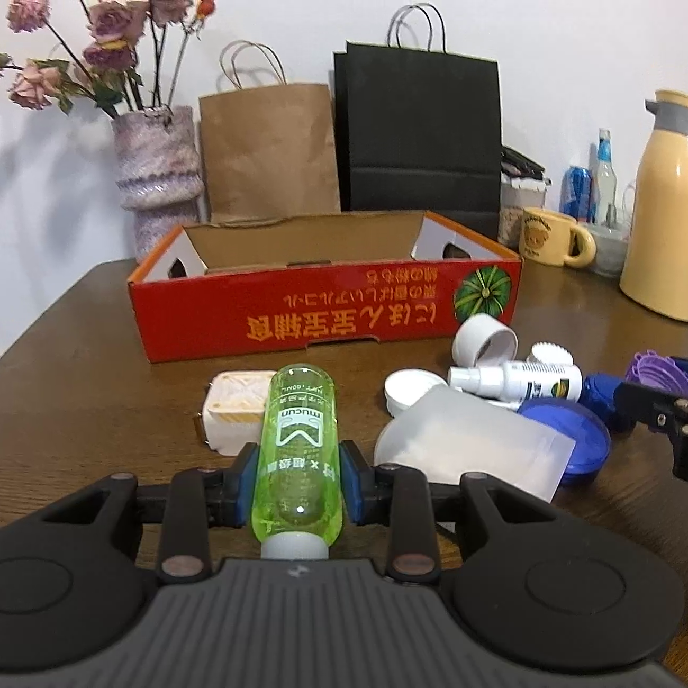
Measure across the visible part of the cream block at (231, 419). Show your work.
Real size ~ 5.0 cm
Opposite edges: (223, 455), (243, 371)
Size in pixels = sqrt((243 - 223)**2 + (455 - 371)**2) = 86 px
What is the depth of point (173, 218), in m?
0.539
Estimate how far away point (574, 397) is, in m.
0.220
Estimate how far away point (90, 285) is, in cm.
51.9
